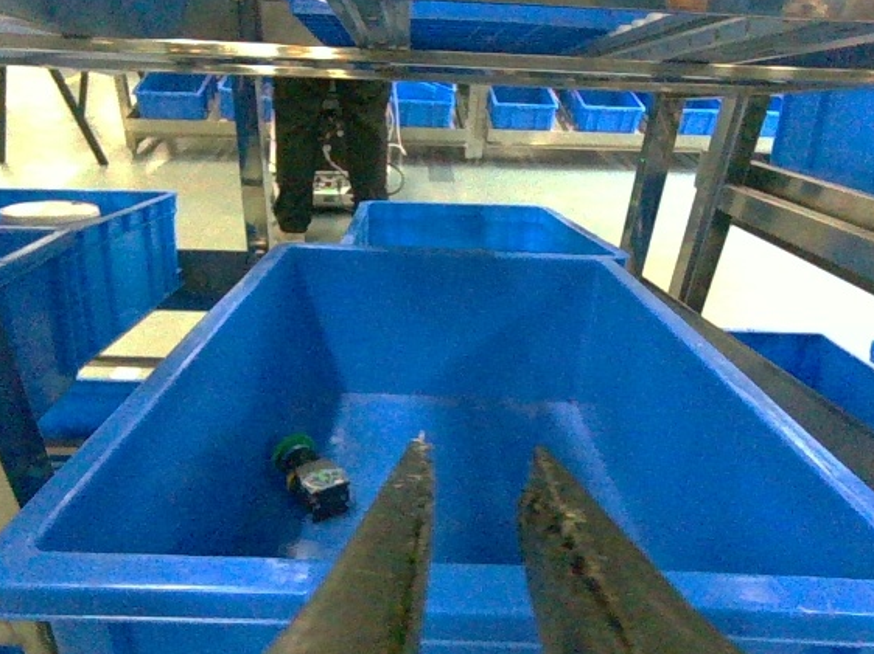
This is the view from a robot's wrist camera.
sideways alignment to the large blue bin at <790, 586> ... Right 120 millimeters.
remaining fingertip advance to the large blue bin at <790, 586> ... 64 millimeters.
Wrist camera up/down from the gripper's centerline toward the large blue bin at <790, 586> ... Down.
